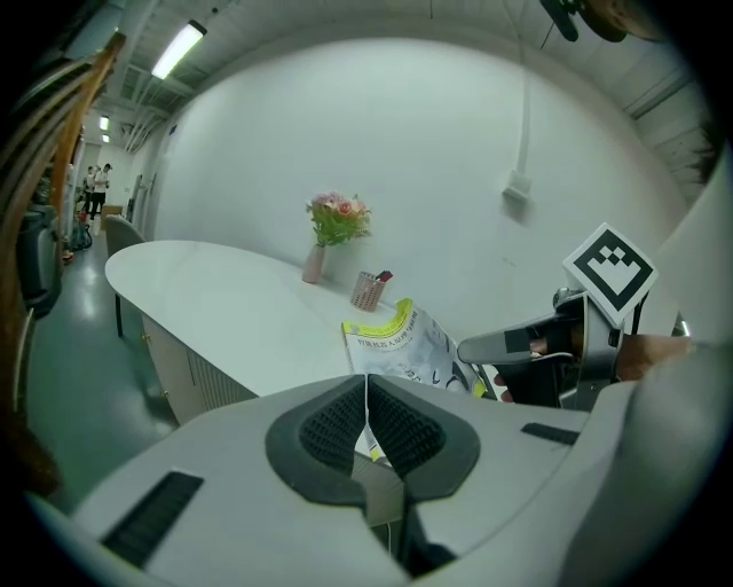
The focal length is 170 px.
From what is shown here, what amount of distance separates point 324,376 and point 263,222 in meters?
0.802

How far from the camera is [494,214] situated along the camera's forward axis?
505 mm

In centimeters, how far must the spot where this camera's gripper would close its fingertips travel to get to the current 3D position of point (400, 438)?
4.5

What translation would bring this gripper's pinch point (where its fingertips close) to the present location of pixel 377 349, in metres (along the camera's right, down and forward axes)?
(0.012, 0.051, 0.198)

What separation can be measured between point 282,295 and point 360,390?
37.3cm

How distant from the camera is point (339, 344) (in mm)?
304

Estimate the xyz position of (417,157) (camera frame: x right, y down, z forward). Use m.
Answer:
(0.190, -0.500, 0.535)

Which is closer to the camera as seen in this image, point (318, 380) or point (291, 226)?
point (318, 380)

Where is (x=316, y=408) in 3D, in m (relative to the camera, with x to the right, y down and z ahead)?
(-0.022, 0.052, 0.067)

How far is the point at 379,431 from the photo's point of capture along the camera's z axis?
8.8 cm

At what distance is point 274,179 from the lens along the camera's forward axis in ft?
2.243

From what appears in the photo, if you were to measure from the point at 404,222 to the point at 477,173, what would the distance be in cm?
33.6

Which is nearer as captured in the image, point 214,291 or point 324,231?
point 214,291

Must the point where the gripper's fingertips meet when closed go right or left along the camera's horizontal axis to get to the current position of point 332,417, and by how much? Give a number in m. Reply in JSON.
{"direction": "left", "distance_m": 0.024}

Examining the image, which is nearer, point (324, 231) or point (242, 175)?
point (324, 231)

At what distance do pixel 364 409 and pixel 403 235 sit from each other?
58.2cm

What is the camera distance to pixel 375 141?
0.559 metres

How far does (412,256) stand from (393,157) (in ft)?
1.275

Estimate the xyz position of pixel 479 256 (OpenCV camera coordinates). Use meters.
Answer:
(0.397, -0.126, 0.541)

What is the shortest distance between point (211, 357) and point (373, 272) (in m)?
0.543

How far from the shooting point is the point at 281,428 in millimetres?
52

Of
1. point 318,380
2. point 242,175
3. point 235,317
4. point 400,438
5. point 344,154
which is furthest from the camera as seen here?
point 242,175

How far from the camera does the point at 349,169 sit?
599 mm

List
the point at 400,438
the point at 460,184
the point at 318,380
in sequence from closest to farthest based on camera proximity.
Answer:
the point at 400,438 < the point at 318,380 < the point at 460,184

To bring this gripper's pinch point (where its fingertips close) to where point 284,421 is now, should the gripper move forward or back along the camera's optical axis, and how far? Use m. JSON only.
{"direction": "back", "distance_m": 0.053}

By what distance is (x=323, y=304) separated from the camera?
0.443 m

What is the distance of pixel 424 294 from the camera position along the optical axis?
0.604 meters
